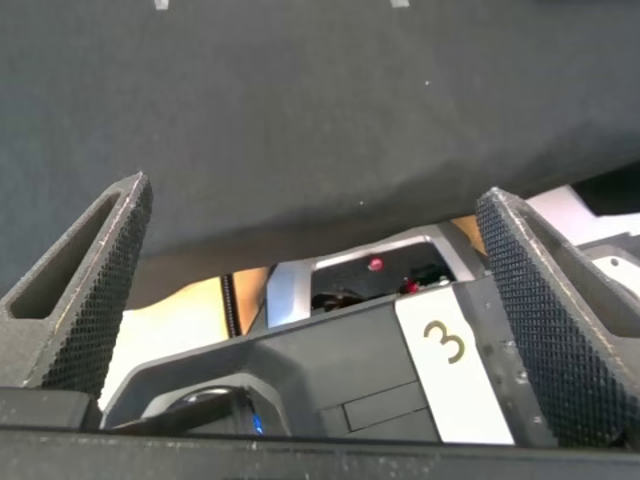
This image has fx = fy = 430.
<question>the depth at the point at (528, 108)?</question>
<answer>17.7 inches</answer>
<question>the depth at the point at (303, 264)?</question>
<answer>16.0 inches</answer>
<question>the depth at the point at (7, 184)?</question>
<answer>12.6 inches</answer>
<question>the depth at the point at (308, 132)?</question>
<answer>15.4 inches</answer>
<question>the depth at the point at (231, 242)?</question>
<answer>14.1 inches</answer>
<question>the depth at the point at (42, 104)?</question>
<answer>13.4 inches</answer>
